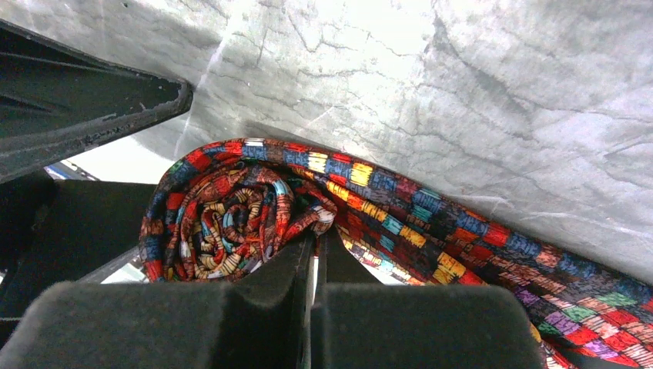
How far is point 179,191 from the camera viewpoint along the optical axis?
0.415 ft

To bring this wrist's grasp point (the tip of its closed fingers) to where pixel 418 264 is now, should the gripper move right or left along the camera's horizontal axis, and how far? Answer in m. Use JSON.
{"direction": "right", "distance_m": 0.036}

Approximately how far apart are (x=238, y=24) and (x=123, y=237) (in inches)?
4.89

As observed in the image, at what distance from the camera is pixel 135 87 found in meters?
0.113

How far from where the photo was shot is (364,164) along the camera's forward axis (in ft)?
0.351

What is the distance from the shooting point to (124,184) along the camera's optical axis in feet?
0.579

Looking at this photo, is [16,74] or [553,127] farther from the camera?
[16,74]

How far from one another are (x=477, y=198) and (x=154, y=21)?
0.112m

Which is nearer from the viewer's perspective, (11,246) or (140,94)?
(140,94)

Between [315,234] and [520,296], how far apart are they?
0.072 meters

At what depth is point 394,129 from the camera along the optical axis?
9.1 centimetres

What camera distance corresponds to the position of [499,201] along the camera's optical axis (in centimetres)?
9.3

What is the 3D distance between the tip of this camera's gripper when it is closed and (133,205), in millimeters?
98

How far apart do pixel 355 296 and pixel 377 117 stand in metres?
0.065

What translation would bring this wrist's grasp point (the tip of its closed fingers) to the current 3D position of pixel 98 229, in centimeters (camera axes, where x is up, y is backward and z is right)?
(-0.4, -1.1, -10.8)

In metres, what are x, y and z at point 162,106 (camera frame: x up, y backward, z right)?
(0.026, -0.113, -0.058)

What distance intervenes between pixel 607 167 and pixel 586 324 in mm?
62

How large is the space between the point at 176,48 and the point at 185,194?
5.2 cm

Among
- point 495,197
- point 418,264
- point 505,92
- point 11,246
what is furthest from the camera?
point 11,246

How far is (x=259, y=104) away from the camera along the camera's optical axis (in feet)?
0.365

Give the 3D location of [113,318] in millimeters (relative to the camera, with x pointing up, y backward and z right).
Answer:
(-13, -31, -21)

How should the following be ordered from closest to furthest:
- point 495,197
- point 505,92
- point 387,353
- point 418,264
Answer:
1. point 387,353
2. point 505,92
3. point 495,197
4. point 418,264

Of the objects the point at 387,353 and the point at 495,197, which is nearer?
the point at 387,353

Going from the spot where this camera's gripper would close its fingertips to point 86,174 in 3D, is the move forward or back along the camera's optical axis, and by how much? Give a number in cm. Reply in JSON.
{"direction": "forward", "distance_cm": 18.6}

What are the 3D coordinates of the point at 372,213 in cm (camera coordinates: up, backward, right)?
(-1.0, -11.4, 1.4)

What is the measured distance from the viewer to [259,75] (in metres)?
0.100

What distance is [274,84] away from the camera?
100 millimetres
